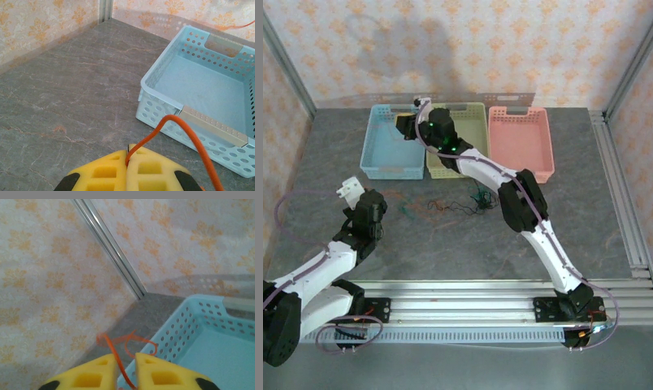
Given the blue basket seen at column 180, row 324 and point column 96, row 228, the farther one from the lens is point column 96, row 228.
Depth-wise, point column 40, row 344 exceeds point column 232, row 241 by 18.0 cm.
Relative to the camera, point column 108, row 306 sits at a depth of 55.4 cm.
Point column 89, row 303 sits 51.7 cm from the camera.
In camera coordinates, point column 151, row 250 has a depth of 42.6 cm.
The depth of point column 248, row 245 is 26.0 cm.
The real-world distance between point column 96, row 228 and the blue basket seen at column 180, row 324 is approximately 35.2 cm.
